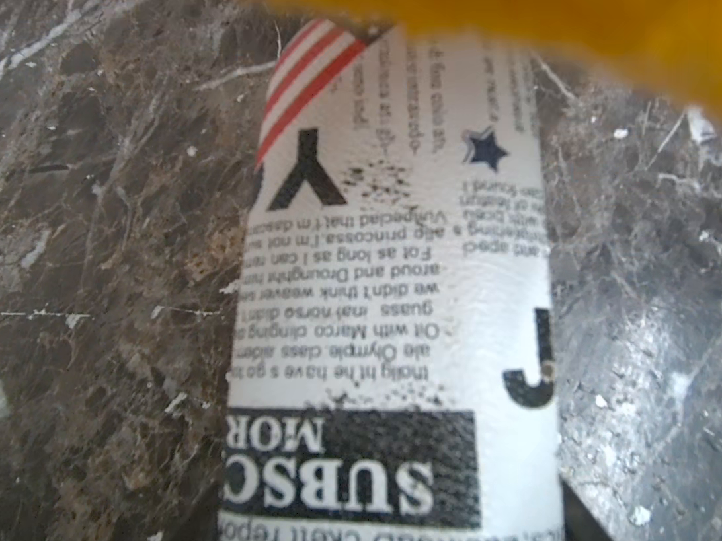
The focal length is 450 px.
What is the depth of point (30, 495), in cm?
14.9
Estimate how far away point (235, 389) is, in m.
0.078
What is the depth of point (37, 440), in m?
0.154
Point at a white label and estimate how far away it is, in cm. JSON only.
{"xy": [393, 512], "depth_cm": 6.7}
